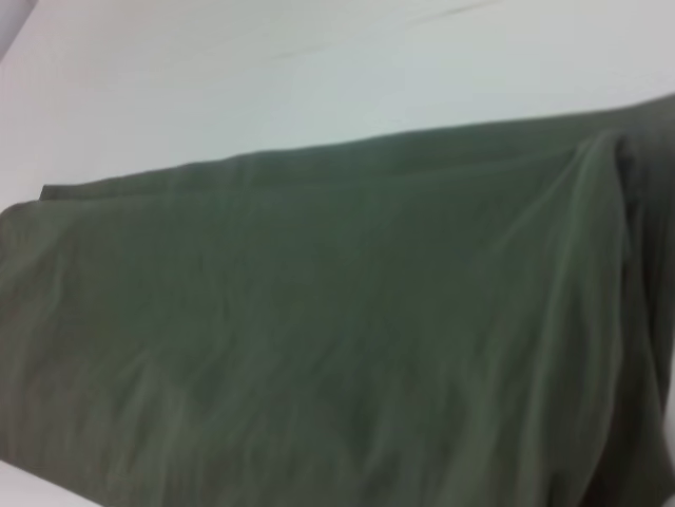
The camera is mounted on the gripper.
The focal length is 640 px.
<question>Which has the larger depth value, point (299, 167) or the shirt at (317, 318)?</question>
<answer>point (299, 167)</answer>
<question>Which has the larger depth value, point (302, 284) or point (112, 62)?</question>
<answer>point (112, 62)</answer>
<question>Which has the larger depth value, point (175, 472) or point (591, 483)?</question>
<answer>point (175, 472)</answer>
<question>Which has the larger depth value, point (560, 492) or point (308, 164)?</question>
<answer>point (308, 164)</answer>
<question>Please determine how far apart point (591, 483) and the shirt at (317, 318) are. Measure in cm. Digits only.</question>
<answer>15.5</answer>
